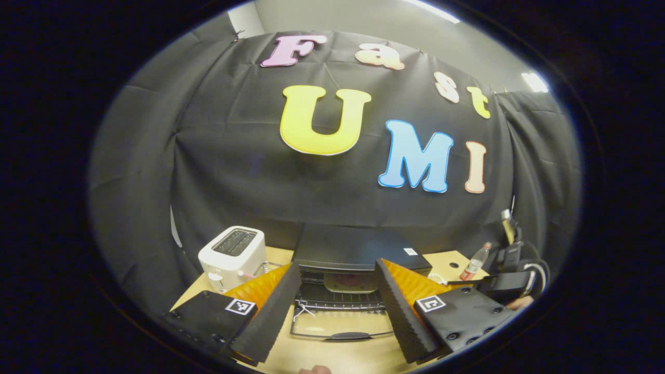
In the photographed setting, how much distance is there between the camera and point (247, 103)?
524 millimetres

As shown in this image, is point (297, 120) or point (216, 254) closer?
point (216, 254)

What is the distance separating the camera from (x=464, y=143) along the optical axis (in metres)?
0.66

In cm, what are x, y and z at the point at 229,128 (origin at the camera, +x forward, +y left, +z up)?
(53.3, 41.9, 28.9)

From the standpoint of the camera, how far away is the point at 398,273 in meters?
0.11

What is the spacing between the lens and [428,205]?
2.216 feet

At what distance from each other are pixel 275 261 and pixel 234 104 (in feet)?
2.46

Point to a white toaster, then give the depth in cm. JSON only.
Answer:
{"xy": [232, 257], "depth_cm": 32.0}

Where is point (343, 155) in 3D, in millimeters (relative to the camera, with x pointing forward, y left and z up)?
(612, -38, 151)

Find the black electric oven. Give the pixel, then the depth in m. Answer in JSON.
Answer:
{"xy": [358, 248], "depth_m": 0.415}

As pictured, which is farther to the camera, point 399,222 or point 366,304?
point 399,222

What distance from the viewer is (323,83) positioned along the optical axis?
0.55m

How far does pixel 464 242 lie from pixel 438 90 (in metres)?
1.03

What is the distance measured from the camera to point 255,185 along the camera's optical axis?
0.59 m

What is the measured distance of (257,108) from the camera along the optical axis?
53.6 centimetres

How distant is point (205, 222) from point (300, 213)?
476 millimetres

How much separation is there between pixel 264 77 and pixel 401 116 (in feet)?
2.08

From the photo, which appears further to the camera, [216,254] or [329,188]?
[329,188]

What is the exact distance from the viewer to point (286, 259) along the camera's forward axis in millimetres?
594
